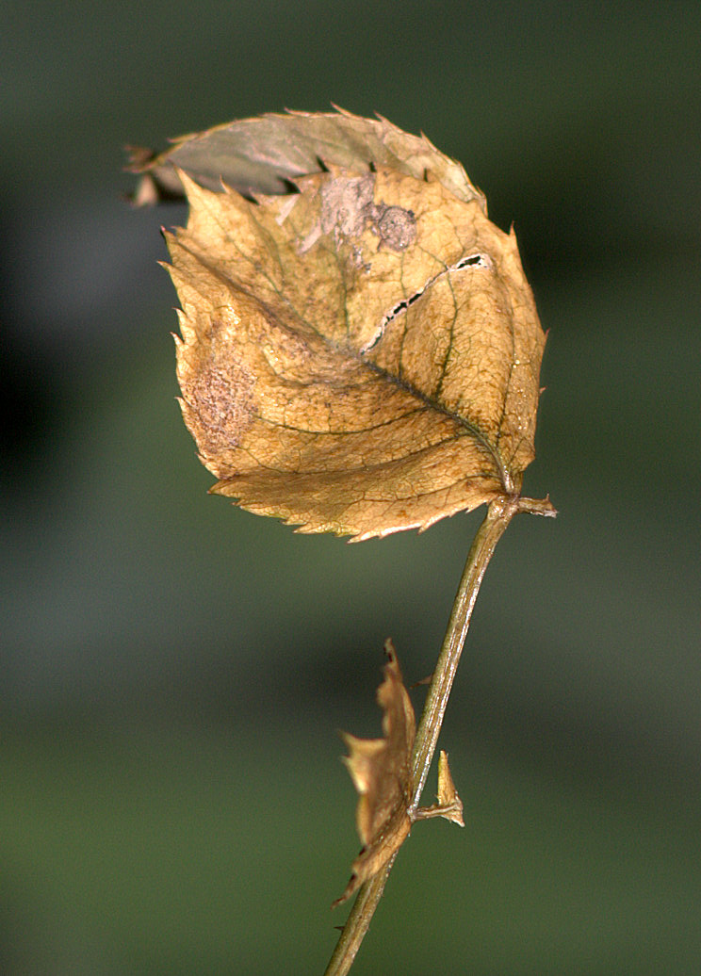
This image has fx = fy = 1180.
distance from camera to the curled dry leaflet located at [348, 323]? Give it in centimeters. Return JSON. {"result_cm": 7.9}
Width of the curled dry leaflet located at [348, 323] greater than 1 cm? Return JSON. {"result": true}
